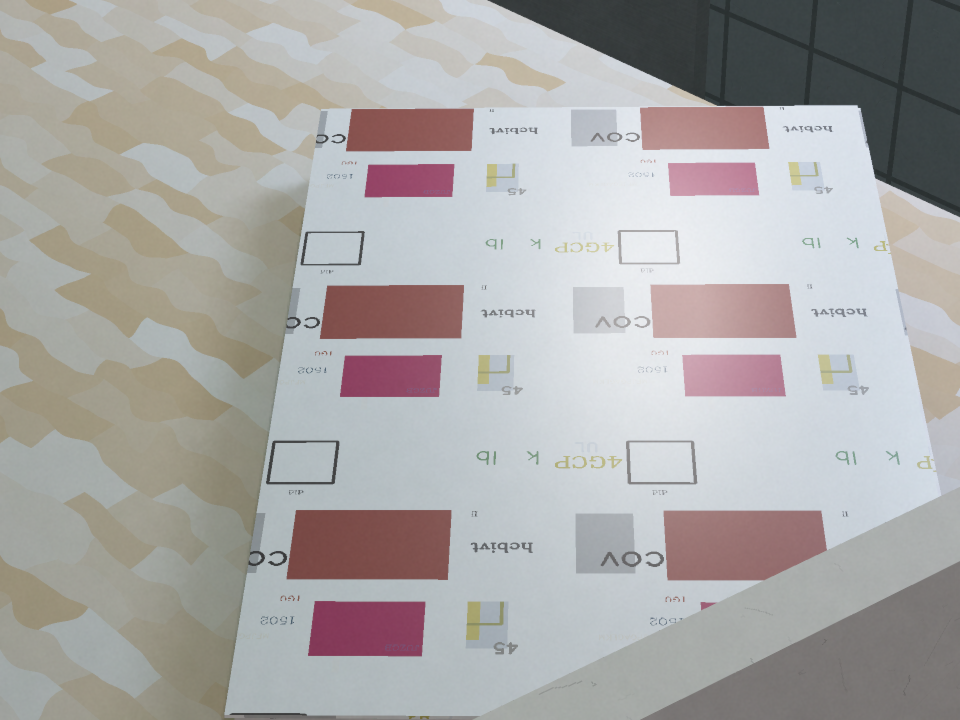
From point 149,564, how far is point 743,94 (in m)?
0.67

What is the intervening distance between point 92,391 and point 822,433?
19.1cm

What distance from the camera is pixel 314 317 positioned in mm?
528

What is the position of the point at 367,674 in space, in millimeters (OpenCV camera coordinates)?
(-24, 67, 434)

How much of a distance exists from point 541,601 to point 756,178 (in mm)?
171

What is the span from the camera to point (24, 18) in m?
0.69

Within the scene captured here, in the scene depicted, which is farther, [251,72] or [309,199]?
[251,72]

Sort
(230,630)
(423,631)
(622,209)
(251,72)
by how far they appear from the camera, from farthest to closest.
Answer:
1. (251,72)
2. (622,209)
3. (230,630)
4. (423,631)

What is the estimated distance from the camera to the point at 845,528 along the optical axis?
464mm

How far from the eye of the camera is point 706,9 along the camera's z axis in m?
1.79

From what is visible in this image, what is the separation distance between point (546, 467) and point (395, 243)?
9.7cm

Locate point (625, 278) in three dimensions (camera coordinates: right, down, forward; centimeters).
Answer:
(3.8, -2.1, 53.7)

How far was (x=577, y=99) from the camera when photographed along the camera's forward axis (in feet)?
2.11

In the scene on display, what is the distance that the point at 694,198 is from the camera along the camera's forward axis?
0.56 m

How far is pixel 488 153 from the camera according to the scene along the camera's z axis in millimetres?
583

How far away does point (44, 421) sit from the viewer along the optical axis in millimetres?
532

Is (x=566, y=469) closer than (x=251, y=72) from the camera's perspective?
Yes

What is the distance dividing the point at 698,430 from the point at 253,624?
11.8 cm

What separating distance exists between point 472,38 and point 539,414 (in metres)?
0.21

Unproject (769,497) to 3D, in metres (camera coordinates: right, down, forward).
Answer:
(0.067, 0.032, 0.472)

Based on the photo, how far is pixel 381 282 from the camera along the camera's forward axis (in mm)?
538

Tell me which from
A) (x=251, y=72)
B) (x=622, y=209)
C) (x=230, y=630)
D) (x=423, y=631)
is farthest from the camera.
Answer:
(x=251, y=72)
